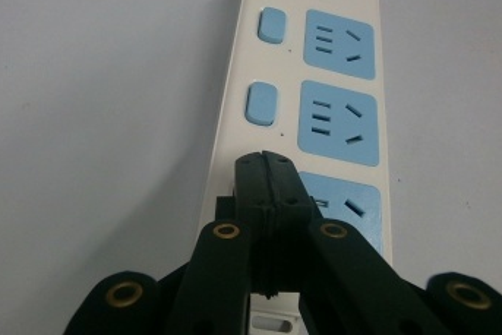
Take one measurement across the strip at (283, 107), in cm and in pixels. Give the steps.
Physical size ≈ 6.9 cm
Opposite edges: (223, 98), (385, 124)
Size in pixels = √((385 - 223)² + (124 - 98)²) = 164 px
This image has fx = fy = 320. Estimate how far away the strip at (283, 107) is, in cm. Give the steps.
Distance = focal length · physical size / size in pixels = 320 · 6.9 / 164 = 13.5 cm
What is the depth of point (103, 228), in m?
0.127
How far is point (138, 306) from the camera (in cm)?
5.4
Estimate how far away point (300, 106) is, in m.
0.129
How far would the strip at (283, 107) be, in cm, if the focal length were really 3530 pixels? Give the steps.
Distance = focal length · physical size / size in pixels = 3530 · 6.9 / 164 = 148.5 cm
